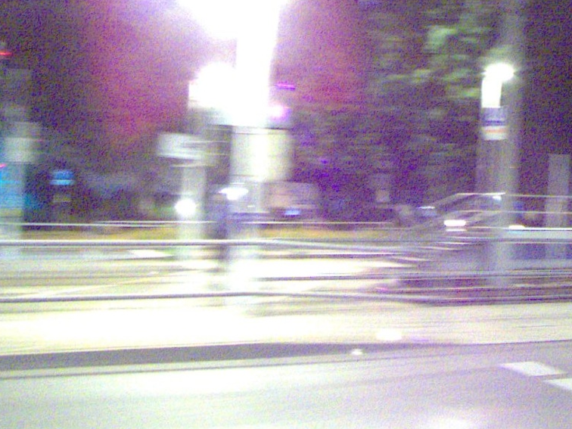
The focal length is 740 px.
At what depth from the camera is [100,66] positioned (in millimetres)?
36823

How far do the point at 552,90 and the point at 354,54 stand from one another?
53.3 feet

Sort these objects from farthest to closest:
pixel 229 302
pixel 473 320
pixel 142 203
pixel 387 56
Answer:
pixel 142 203 > pixel 387 56 > pixel 229 302 > pixel 473 320

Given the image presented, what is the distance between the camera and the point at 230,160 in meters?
38.0

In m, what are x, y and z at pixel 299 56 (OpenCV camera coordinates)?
(0.70, -7.30, 35.72)

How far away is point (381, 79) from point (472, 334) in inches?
1003

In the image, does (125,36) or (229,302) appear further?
(125,36)

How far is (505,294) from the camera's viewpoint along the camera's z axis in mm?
11638

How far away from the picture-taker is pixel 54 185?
40.3m

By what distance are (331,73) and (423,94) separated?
461 centimetres

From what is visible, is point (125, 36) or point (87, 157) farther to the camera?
point (87, 157)

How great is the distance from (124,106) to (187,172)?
809 centimetres

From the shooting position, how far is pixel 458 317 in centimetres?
900

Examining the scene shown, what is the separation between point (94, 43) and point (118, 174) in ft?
36.7

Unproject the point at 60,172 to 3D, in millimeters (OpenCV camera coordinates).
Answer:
(-10086, -1812, 34524)

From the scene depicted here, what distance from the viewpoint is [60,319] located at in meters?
8.34

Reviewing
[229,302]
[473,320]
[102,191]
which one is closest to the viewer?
[473,320]

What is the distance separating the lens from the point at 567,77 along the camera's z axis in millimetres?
44402

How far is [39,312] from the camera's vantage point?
9215mm

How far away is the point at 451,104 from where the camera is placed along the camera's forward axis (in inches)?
1296

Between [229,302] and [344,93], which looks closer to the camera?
[229,302]

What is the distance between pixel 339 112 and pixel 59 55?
13646 millimetres

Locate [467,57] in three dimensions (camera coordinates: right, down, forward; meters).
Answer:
(7.71, -6.42, 31.04)
